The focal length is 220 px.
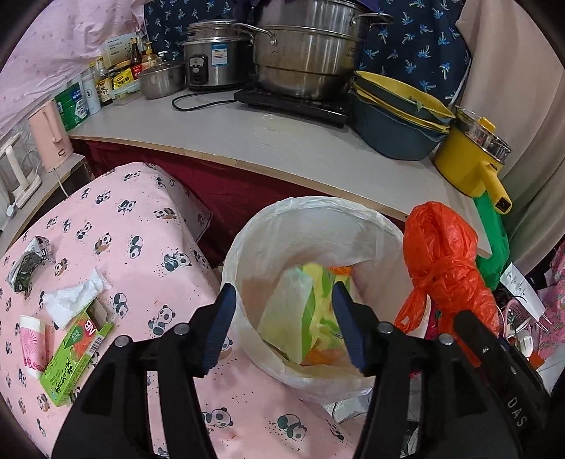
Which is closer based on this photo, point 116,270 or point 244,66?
point 116,270

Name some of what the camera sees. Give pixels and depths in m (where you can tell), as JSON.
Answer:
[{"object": "yellow-green package", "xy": [310, 310]}, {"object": "silver wrapper", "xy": [29, 263]}, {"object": "crumpled white tissue", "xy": [74, 297]}, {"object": "green carton", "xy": [74, 356]}, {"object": "counter", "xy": [247, 134], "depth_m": 0.392}, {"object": "yellow electric pot", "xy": [470, 158]}]

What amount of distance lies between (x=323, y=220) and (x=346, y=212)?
3.6 cm

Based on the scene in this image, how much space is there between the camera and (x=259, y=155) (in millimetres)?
344

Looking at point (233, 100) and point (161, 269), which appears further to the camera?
point (233, 100)

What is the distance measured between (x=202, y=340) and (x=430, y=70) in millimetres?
801

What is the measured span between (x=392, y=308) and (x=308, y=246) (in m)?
0.173

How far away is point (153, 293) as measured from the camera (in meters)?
0.209

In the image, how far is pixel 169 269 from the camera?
0.227 metres

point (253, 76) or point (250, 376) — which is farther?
point (253, 76)

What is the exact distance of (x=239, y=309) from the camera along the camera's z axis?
0.197 meters

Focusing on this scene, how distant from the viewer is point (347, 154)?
1.235ft

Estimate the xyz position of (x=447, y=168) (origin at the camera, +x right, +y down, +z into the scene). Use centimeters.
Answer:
(37.2, -13.8, 37.3)

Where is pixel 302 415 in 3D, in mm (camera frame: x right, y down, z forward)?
(18, 177, 149)

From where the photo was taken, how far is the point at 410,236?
0.177 meters

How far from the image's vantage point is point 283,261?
1.202 ft

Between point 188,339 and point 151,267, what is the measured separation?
0.203 meters

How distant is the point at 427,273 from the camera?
152 mm
